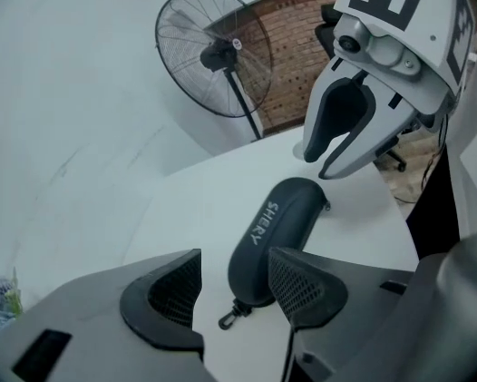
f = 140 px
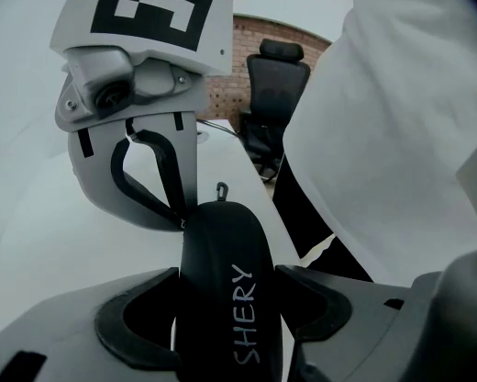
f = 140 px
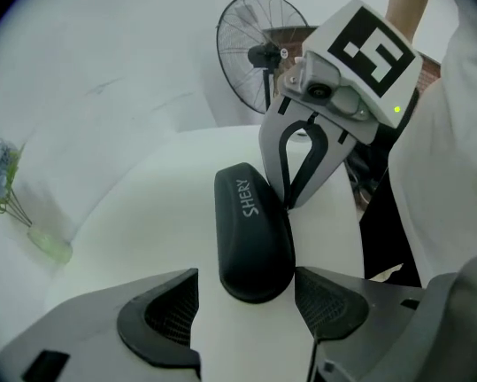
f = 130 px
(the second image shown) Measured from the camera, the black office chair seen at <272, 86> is 94.2 centimetres away.
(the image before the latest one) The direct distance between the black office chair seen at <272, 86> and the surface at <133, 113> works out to 121.1 centimetres.
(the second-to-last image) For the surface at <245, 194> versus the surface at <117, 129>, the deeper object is the surface at <245, 194>.
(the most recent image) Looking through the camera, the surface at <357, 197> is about 90.2 centimetres away.
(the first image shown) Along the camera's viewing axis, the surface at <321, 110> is 11.0 centimetres out.
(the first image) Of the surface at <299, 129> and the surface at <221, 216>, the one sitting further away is the surface at <299, 129>.
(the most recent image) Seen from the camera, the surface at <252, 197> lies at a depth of 11.4 centimetres.
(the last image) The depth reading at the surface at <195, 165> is 30.6 centimetres.
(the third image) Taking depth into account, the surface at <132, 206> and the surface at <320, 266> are 34.7 centimetres apart.
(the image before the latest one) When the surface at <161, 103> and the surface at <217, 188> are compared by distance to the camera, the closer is the surface at <161, 103>.
